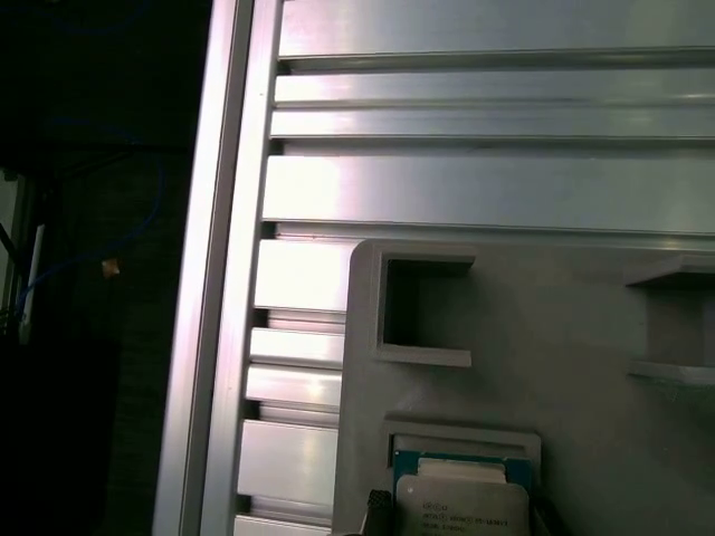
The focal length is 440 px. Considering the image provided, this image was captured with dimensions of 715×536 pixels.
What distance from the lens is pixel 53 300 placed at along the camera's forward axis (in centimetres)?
107.2

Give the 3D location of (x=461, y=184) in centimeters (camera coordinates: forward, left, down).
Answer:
(19.0, -4.5, -3.8)

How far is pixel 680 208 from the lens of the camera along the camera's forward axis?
0.183 metres

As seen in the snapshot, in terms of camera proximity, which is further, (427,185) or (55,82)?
(55,82)

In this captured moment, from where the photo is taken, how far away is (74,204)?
108.9 centimetres

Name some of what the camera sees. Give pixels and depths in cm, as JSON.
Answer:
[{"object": "small square cpu", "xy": [463, 508], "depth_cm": 12.5}]

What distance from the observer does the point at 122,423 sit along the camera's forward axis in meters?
1.045

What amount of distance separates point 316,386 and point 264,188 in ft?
0.294

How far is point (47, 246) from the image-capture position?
3.576ft

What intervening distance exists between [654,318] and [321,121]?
0.512ft

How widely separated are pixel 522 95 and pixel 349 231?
0.095m

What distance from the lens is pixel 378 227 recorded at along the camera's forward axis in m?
0.194

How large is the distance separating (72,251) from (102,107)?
1.222 ft

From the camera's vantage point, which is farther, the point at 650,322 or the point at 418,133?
the point at 418,133

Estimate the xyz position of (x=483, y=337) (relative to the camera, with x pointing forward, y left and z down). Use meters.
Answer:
(0.160, -0.045, 0.023)

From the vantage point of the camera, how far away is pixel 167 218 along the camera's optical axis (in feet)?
3.520

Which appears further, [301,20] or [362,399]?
[301,20]

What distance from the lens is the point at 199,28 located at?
1.106m
